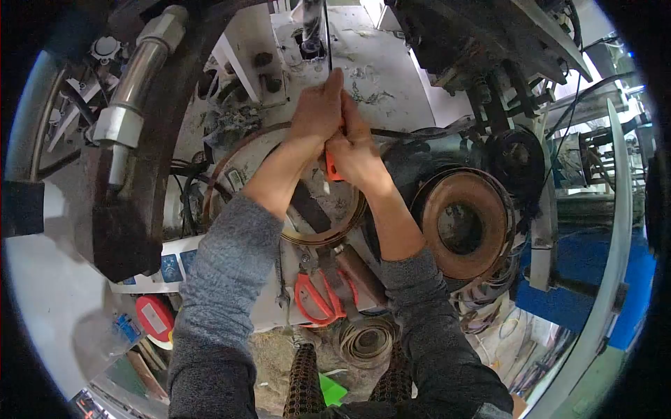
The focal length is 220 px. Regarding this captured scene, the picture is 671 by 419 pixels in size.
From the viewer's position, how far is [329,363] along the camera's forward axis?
2.948 ft

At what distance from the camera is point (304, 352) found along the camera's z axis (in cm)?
72.9

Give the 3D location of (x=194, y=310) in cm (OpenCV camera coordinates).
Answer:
(-12.7, 9.5, 14.9)

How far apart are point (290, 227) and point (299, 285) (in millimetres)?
103

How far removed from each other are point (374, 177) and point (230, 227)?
0.166 m

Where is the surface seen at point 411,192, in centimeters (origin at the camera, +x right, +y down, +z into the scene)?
(12.5, -2.1, 33.3)

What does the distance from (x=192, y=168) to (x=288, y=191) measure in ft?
0.700

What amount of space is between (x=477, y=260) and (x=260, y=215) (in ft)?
1.106

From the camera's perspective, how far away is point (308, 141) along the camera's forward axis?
8.86 inches

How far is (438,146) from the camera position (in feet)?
1.119

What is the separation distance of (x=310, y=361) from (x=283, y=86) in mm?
885

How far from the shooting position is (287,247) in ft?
1.152

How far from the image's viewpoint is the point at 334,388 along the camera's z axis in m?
0.805

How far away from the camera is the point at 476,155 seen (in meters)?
0.355

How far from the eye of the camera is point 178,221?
1.076 feet

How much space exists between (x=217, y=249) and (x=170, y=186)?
10.66 inches

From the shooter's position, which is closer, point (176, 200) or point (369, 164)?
point (369, 164)

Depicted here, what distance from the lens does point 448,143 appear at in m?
0.345

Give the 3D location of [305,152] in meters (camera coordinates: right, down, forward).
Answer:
(-0.030, -0.056, 0.223)
